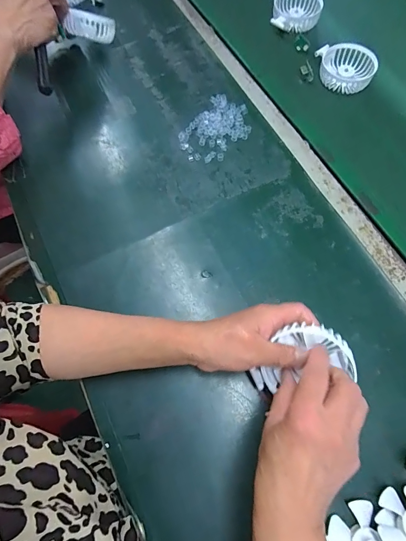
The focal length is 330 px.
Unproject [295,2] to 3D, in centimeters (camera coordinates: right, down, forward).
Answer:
(17.5, -50.3, 61.4)

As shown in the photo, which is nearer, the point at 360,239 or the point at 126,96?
the point at 360,239

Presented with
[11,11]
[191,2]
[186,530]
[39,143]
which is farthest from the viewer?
[191,2]

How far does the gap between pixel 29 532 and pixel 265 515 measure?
168mm

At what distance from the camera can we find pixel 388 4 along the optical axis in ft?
2.298

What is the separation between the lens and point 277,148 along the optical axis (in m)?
0.504

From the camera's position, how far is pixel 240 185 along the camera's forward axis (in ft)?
1.584

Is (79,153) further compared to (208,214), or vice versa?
(79,153)

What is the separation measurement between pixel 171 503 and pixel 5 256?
24.49 inches

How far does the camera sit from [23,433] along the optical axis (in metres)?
0.276

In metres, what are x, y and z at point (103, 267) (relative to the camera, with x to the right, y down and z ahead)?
(-0.135, -0.005, 0.446)

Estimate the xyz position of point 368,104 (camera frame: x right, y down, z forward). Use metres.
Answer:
(0.285, -0.284, 0.559)

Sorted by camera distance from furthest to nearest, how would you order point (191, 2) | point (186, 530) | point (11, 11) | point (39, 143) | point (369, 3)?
point (369, 3)
point (191, 2)
point (39, 143)
point (11, 11)
point (186, 530)

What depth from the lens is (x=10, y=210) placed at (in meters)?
0.609

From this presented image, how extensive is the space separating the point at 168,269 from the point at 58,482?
25.5 cm

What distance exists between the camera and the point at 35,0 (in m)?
0.450

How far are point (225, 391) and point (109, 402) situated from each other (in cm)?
13.5

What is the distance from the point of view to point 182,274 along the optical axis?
0.436 m

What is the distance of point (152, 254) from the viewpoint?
44.7 cm

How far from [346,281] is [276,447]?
0.807ft

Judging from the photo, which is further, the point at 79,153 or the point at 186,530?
the point at 79,153

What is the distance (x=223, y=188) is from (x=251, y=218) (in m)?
0.065

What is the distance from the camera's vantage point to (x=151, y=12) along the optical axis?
0.615 m
